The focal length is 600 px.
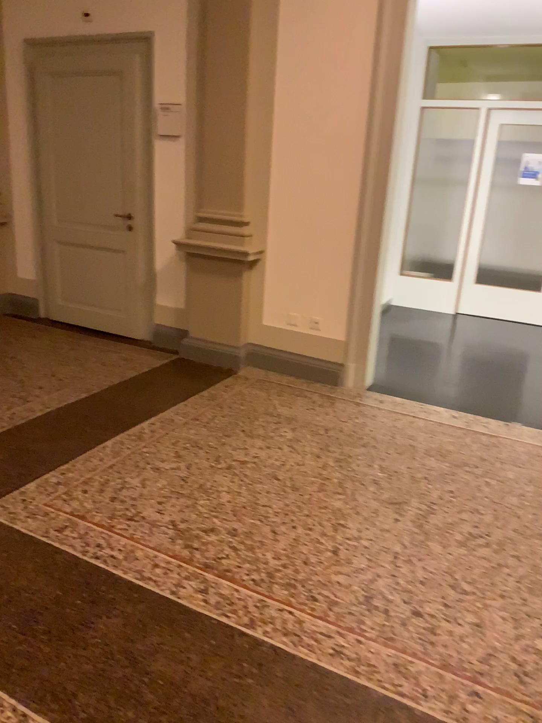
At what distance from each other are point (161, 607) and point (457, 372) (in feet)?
10.2

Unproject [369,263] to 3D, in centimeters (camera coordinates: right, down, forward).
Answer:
(66, -60, 396)

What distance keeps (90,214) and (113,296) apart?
0.67m

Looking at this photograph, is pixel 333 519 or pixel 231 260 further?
pixel 231 260

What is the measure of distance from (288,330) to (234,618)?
255cm

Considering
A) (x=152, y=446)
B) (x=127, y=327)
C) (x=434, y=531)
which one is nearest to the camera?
(x=434, y=531)

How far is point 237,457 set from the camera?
3088 mm

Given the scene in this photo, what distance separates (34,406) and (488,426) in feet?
8.92

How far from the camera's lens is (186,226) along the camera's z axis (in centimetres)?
438

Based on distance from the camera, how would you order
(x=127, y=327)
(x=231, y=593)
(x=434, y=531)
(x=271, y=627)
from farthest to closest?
(x=127, y=327), (x=434, y=531), (x=231, y=593), (x=271, y=627)

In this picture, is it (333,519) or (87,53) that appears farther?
(87,53)

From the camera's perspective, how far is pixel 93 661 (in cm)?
178

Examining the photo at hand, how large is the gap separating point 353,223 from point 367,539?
216 cm

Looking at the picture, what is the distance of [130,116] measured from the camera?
447 centimetres

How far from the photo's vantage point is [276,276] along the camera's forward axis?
14.0 ft

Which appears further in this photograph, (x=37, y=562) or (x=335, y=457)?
(x=335, y=457)

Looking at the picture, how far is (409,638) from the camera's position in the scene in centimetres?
196

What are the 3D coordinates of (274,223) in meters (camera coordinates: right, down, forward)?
(0.03, -0.91, 4.18)

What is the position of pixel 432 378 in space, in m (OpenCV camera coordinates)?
(1.19, 0.18, 4.43)

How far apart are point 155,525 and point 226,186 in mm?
2564

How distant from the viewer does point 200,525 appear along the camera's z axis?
8.16ft

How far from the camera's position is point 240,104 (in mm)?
4027

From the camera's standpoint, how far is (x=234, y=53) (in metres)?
3.95
